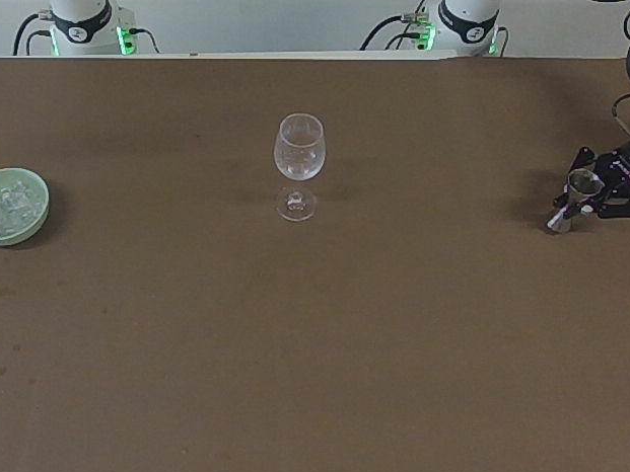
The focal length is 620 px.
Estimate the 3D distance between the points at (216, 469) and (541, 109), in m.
0.850
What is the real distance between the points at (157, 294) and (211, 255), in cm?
10.3
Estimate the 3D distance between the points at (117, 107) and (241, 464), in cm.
66.9
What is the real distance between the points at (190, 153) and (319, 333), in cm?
39.6
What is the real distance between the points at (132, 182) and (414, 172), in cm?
48.9
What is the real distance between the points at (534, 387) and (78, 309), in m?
0.666
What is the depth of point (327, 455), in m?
0.820
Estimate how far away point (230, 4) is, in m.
1.912
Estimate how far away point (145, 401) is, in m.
0.855
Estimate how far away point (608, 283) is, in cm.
96.9
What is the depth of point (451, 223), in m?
1.029
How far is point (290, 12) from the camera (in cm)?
194.5
